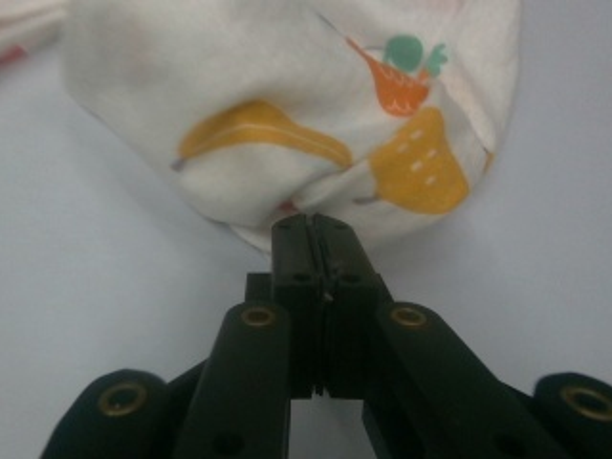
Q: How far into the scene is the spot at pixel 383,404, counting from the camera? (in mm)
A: 70mm.
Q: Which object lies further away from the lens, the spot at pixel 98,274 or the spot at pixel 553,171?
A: The spot at pixel 553,171.
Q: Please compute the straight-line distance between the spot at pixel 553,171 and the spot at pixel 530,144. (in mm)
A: 12mm.
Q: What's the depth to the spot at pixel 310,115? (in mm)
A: 109mm.
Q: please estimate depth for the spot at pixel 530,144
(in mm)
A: 153mm.
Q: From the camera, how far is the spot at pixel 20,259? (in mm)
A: 103mm.
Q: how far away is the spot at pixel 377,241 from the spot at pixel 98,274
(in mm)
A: 72mm.
